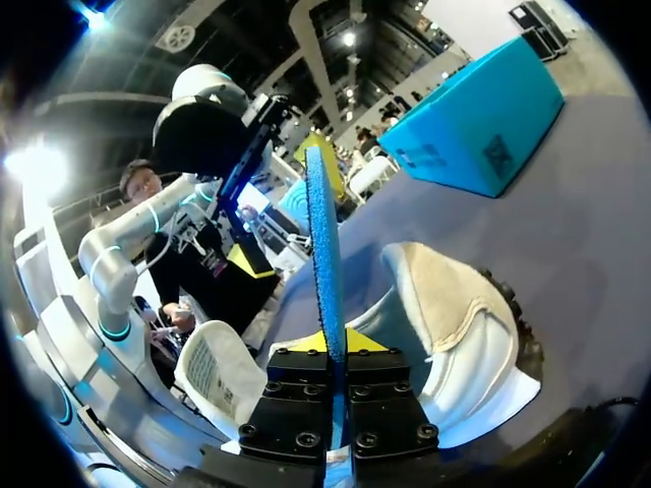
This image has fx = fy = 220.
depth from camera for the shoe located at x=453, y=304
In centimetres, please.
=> The depth is 6.5 cm.
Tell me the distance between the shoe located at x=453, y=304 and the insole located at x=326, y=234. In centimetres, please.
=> Roughly 5.4 cm in a straight line.
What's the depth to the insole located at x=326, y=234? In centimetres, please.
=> Somewhere near 8.2 cm.
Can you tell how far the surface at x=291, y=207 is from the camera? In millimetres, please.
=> I'd say 3192 mm.
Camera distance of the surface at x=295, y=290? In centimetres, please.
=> Roughly 71.3 cm.
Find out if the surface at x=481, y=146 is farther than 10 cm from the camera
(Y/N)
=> Y
